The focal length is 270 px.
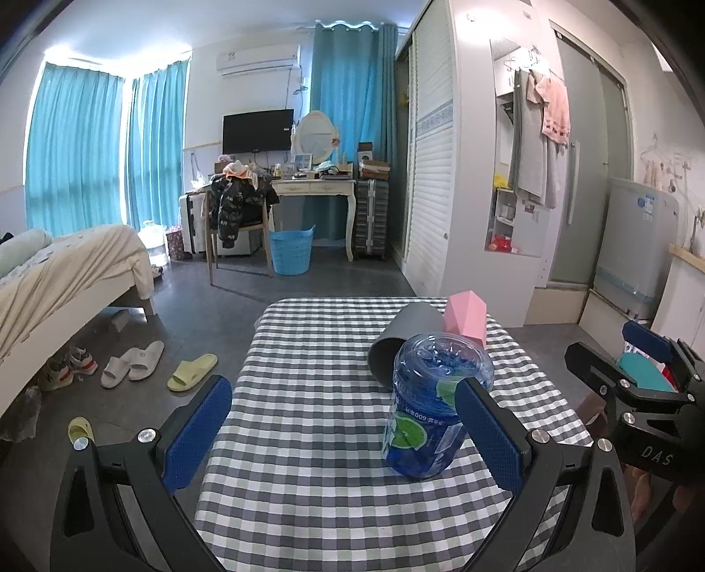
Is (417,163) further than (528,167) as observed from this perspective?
Yes

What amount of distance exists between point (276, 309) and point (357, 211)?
6.337 ft

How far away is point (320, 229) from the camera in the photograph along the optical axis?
8.616ft

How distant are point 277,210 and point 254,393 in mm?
2504

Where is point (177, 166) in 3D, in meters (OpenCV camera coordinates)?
(-1.900, -1.553, 2.426)

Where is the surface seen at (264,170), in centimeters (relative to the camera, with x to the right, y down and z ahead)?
(-76.6, -127.4, 236.4)

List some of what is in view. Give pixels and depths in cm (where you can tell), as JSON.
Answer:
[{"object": "blue see-through plastic cup", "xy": [427, 409]}, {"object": "checked table", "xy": [308, 461], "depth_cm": 19.9}, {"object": "bed", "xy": [66, 281]}]

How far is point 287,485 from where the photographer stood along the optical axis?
0.579 feet

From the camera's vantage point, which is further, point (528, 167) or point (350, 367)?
point (528, 167)

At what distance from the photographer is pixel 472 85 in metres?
0.81

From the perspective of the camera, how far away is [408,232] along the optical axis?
6.337 feet

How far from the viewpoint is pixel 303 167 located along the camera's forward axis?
2.26m

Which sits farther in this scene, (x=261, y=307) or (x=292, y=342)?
(x=261, y=307)

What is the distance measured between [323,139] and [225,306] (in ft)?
5.76

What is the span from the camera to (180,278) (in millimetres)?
1920

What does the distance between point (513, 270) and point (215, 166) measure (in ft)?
8.07

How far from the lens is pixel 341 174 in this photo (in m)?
2.09

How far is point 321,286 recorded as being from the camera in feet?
6.02
